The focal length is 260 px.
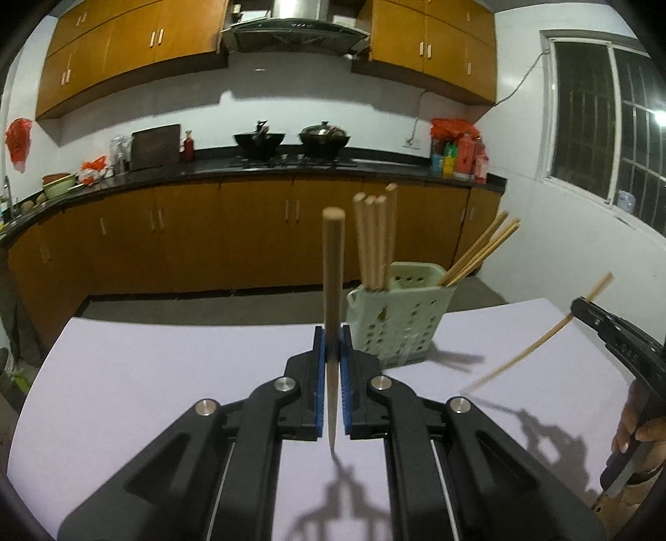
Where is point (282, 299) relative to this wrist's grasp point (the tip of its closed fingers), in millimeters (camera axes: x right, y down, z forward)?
(-303, 138, 1400)

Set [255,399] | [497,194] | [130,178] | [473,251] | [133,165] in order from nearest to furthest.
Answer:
[255,399]
[473,251]
[130,178]
[133,165]
[497,194]

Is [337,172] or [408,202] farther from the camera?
[408,202]

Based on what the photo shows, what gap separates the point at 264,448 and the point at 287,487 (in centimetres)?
23.5

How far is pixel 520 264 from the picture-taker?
149.5 cm

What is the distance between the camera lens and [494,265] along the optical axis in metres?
1.76

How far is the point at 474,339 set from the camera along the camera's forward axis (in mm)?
425

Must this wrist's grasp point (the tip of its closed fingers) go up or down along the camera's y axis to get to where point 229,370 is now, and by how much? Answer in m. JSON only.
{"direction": "down", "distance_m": 0.108}

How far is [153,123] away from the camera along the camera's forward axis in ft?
4.18

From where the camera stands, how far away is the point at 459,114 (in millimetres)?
1757

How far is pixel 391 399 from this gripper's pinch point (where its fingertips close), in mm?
63

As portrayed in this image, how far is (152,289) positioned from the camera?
1.32 metres

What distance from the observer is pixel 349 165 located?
138.5 centimetres

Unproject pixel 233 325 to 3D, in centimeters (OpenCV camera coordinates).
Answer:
(-52.9, 29.0, 128.7)

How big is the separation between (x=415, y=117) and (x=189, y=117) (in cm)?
172.5

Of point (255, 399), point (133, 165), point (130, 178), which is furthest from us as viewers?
point (133, 165)

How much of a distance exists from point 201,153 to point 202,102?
1.259ft

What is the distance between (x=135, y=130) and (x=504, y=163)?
2.80 m

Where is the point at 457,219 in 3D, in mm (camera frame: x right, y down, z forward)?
(870, -363, 1601)

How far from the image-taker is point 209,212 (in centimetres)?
121.1

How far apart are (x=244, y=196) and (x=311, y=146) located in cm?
52.8

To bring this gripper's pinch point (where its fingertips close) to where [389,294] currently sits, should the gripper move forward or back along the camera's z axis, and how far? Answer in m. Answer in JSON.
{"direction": "forward", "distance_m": 0.155}

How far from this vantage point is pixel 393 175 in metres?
1.35

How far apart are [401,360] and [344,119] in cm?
177.8

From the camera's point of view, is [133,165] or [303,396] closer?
[303,396]

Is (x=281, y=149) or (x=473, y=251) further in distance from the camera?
(x=281, y=149)

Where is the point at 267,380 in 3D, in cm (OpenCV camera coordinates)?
(-9.0, 15.1, 32.4)
